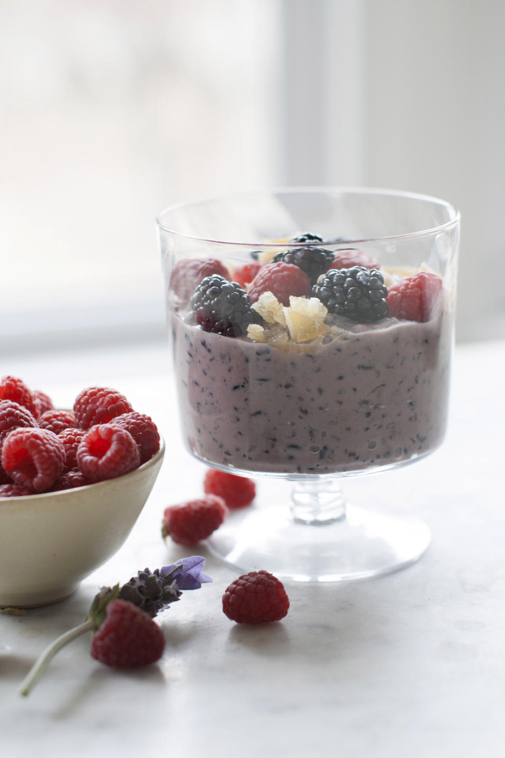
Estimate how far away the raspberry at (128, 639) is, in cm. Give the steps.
Edges: (99, 626), (161, 656)
True span ≈ 1.9 cm
Span in pixels = √((161 - 99)² + (656 - 626)²) = 69 px
Focal length ≈ 1980 px
Depth = focal length · true span / span in pixels = 1980 · 1.9 / 69 = 54.5 cm
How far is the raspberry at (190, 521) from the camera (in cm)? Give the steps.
Edges: (161, 531), (226, 511)
True span ≈ 2.1 cm
Span in pixels = √((226 - 161)² + (531 - 511)²) = 68 px
Depth = focal length · true span / span in pixels = 1980 · 2.1 / 68 = 61.1 cm
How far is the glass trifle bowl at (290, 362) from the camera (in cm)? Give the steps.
Edges: (307, 189), (307, 583)
True span ≈ 11.5 cm
Span in pixels = 583 - 189 = 394 px
Depth = focal length · true span / span in pixels = 1980 · 11.5 / 394 = 57.8 cm
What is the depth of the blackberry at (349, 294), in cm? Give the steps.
Edges: (312, 294), (387, 294)
True span ≈ 2.1 cm
Span in pixels = 387 - 312 = 75 px
Depth = focal length · true span / span in pixels = 1980 · 2.1 / 75 = 55.4 cm
